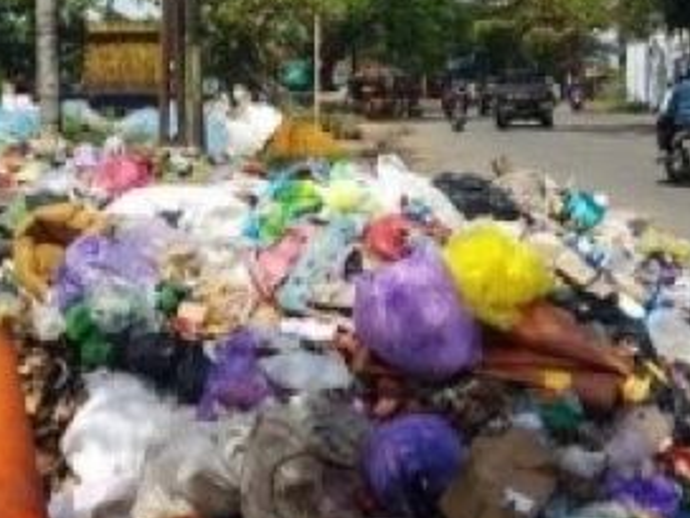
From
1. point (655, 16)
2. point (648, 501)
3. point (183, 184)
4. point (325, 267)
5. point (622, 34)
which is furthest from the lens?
point (622, 34)

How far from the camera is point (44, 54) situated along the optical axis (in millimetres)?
17422

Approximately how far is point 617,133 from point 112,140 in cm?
2498

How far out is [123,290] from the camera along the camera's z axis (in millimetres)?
7262

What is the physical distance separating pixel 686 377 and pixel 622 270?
1.83 metres

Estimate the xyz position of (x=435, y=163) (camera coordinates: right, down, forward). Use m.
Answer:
(1.44, -1.52, 27.23)

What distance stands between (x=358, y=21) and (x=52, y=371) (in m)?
58.5

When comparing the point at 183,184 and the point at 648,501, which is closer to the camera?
the point at 648,501

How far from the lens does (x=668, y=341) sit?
7.45 meters

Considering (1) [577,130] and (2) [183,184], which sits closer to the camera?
(2) [183,184]

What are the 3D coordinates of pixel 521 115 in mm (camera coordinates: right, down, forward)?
(4573, -3717, 44177)

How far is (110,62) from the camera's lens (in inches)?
1081

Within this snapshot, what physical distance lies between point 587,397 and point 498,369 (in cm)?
36

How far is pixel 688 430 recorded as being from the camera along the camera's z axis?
21.4 ft

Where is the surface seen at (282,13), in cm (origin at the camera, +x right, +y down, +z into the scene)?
(-145, -569, 3954)

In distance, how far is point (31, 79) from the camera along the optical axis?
92.0ft

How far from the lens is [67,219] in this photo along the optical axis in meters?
8.41

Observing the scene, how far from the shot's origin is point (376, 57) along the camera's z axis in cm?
6940

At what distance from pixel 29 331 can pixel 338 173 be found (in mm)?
3288

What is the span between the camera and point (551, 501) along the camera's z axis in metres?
5.66

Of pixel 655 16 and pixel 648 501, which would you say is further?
pixel 655 16

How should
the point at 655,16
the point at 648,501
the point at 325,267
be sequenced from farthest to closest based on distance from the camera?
the point at 655,16 → the point at 325,267 → the point at 648,501

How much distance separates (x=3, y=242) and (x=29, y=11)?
70.6 ft
